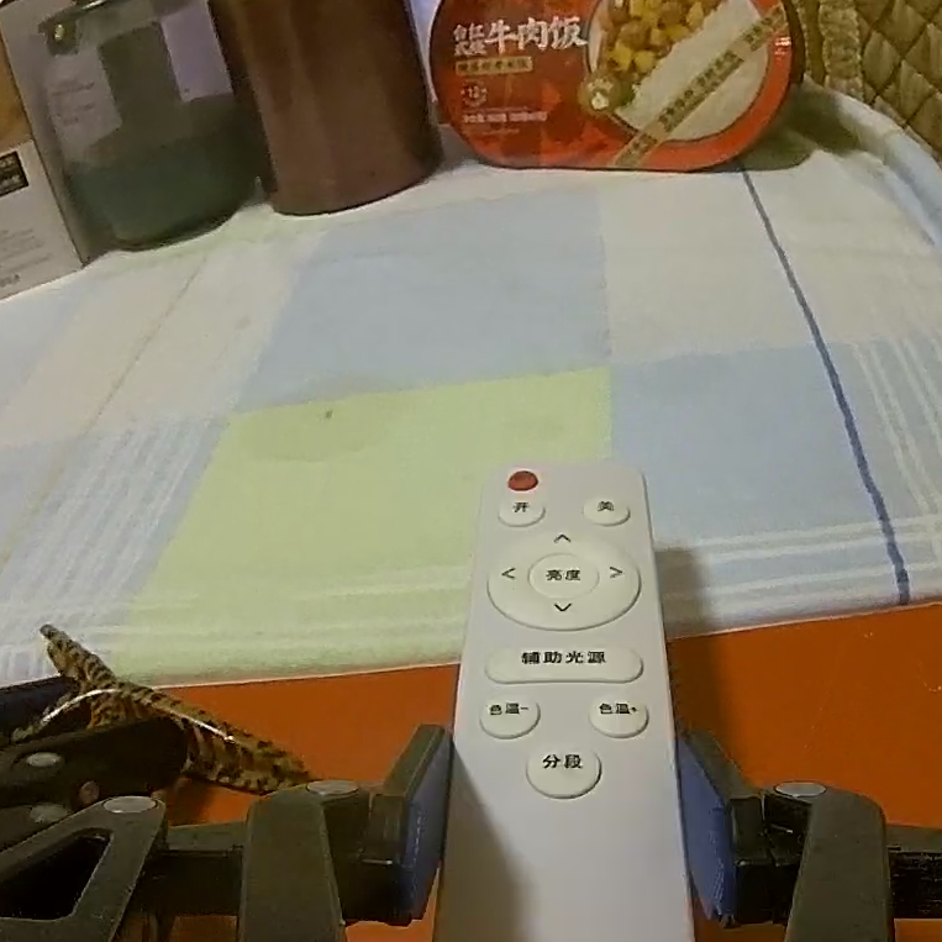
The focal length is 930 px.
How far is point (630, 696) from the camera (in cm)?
14.4
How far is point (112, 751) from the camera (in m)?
0.183
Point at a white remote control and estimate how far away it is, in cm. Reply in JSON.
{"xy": [562, 901], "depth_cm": 11.6}
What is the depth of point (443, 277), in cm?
40.0
